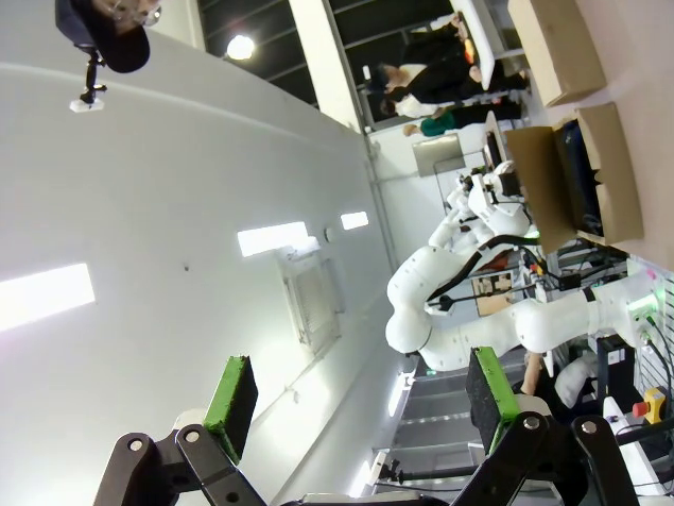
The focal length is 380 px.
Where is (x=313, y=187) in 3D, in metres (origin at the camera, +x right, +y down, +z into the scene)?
(-0.225, -0.630, 3.707)

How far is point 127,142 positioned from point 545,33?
6.378 feet

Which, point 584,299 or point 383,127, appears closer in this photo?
point 584,299

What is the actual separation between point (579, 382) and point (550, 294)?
0.698 metres

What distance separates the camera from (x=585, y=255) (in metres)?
2.408

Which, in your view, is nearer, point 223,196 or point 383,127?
point 223,196

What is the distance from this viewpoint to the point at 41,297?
3.958 ft

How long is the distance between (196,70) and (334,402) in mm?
2766

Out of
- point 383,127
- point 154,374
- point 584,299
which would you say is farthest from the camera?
point 383,127

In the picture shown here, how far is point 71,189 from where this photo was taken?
1.442 metres

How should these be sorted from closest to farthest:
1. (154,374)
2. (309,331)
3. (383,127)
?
(154,374) < (309,331) < (383,127)

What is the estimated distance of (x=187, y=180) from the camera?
2.171 metres

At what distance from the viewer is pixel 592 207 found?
0.585m

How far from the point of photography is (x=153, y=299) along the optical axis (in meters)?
1.764

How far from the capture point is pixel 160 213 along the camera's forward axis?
6.339 ft

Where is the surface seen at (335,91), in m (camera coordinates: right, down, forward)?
(-0.015, -2.354, 5.358)

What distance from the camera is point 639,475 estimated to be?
62.4 cm

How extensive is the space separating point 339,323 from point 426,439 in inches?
75.41

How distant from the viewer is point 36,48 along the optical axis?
4.171ft

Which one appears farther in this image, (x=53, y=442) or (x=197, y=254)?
(x=197, y=254)

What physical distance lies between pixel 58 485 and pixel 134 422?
1.614 ft

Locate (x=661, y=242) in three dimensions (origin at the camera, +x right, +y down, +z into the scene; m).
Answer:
(0.524, -0.021, 0.468)

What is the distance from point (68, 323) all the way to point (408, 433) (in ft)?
13.176
